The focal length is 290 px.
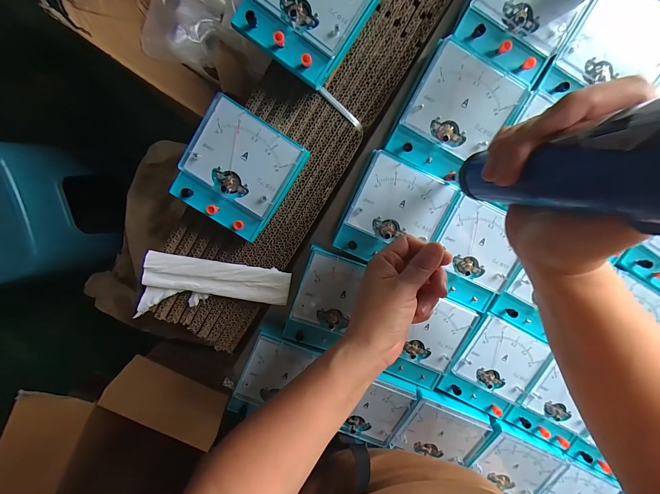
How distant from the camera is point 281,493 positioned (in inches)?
9.36

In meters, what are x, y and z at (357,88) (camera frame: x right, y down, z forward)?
(0.030, -0.172, 0.314)

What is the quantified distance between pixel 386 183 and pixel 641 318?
21.7 cm

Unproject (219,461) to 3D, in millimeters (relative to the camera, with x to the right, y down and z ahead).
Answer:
(-92, 178, 241)

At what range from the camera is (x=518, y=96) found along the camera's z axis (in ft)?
0.94

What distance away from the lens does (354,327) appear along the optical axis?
0.25 meters

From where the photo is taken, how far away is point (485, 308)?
343mm

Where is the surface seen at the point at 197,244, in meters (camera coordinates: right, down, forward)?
(-0.155, -0.002, 0.339)

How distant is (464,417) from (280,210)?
1.091ft

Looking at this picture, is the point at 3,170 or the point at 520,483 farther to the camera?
the point at 3,170

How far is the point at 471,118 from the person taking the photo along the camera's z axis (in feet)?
0.96

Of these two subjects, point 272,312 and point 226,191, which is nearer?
point 226,191

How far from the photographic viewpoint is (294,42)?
278mm

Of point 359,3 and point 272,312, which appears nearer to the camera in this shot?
point 359,3

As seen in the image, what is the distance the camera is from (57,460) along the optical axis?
70.3cm

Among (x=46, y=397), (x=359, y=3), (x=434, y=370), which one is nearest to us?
(x=359, y=3)

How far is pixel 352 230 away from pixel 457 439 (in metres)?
0.29

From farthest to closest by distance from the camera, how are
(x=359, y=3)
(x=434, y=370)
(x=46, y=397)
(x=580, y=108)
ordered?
(x=46, y=397) → (x=434, y=370) → (x=359, y=3) → (x=580, y=108)

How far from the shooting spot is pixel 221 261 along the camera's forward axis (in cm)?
33.9

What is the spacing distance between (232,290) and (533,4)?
1.380 feet

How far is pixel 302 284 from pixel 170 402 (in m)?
0.48

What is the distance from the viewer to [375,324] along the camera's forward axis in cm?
24.2

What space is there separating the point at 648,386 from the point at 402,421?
236 millimetres
